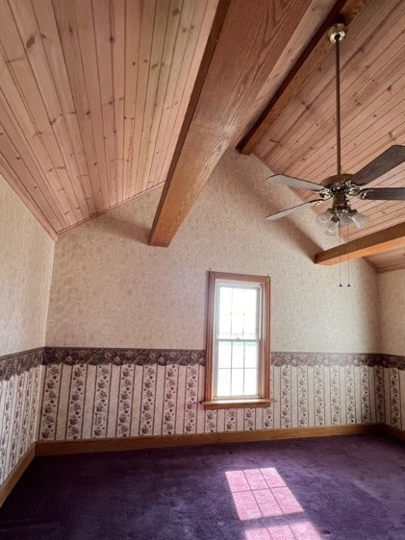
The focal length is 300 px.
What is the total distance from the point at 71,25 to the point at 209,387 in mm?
3612

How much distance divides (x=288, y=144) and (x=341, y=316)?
2628 millimetres

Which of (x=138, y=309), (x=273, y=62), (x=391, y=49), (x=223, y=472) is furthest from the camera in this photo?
(x=138, y=309)

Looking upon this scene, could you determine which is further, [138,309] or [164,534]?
[138,309]

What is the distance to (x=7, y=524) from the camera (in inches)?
83.8

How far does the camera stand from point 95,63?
1.65 meters

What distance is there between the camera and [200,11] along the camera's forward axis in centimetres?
159

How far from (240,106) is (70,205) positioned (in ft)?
7.38

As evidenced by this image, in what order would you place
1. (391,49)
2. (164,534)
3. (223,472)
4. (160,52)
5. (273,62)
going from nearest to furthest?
1. (273,62)
2. (160,52)
3. (164,534)
4. (391,49)
5. (223,472)

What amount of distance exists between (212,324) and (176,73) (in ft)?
9.28

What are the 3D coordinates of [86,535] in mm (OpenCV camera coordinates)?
(-831, 1905, 2041)

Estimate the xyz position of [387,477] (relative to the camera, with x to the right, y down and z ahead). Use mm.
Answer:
(1948, 2194, 2999)

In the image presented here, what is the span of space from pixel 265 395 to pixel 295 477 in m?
1.16

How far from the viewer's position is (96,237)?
12.7 ft

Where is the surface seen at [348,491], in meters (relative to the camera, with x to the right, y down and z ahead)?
(1.39, 2.12, 2.70)

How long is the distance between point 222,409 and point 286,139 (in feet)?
11.9

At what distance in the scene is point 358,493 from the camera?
2.68m

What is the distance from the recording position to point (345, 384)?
4.45 metres

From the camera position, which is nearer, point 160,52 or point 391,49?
point 160,52

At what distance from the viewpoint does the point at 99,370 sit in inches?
141

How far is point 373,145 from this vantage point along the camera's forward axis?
3321mm

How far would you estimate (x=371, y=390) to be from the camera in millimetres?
4574

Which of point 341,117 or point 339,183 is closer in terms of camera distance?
point 339,183
